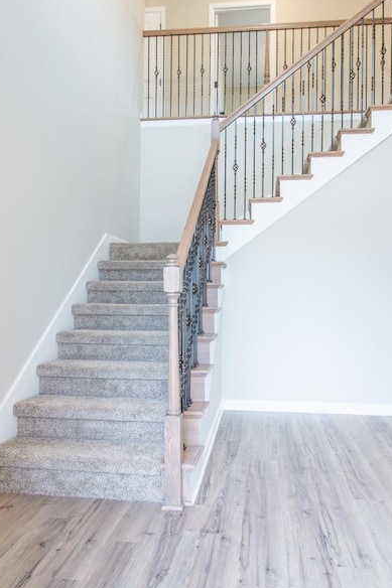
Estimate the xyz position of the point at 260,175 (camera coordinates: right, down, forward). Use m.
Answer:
(0.71, -1.29, 4.94)

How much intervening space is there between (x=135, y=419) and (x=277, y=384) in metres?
1.80

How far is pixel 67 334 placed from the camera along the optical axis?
3212 mm

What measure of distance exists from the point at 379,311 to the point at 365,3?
16.8ft

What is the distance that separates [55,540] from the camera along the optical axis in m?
1.97

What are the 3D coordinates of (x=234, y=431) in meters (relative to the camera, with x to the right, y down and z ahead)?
(0.30, 1.06, 3.44)

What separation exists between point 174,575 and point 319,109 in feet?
18.7

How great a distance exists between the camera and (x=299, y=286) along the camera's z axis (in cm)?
398

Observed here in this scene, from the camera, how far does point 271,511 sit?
2187mm

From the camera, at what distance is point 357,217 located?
3916 millimetres

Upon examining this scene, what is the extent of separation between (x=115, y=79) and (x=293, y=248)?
238 cm

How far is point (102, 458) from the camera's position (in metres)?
2.38

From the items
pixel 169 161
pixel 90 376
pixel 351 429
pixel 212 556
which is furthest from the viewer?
pixel 169 161

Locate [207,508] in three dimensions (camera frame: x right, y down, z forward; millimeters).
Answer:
(57, 1072, 2224)

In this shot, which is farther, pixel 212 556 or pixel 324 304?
pixel 324 304

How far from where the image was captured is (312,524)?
207cm

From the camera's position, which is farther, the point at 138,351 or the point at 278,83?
the point at 278,83

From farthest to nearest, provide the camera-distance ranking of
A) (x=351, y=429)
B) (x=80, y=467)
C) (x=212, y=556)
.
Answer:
(x=351, y=429) → (x=80, y=467) → (x=212, y=556)

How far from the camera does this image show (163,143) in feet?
17.1

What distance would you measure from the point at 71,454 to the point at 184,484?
0.64m

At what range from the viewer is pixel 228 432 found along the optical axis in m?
3.42

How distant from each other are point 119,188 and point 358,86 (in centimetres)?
296

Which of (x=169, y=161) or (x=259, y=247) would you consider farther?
(x=169, y=161)
